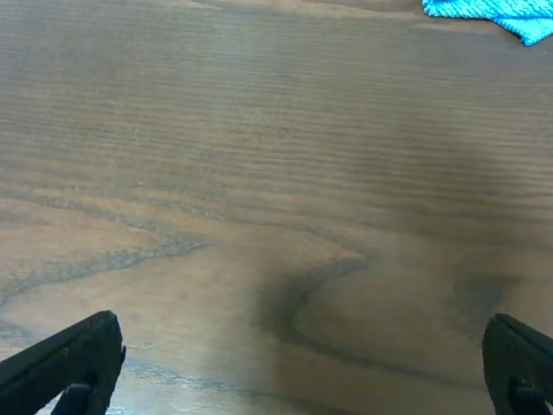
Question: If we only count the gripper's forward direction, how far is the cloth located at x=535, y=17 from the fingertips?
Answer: 22.2 centimeters or so.

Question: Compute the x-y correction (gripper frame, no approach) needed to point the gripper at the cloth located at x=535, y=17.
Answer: Go 16.6 centimeters right and 8.3 centimeters up.

